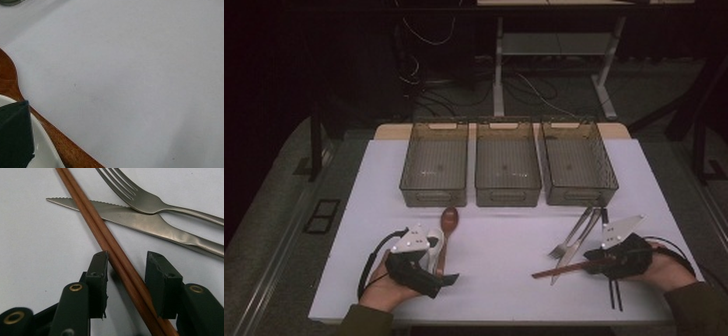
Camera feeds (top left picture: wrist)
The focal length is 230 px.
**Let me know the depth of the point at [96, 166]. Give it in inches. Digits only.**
4.8

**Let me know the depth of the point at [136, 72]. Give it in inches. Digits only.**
6.9

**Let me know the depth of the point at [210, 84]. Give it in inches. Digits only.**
6.9

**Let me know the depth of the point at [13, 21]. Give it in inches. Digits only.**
7.7

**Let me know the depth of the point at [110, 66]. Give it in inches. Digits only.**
6.9

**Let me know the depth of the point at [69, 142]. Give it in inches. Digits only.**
5.0

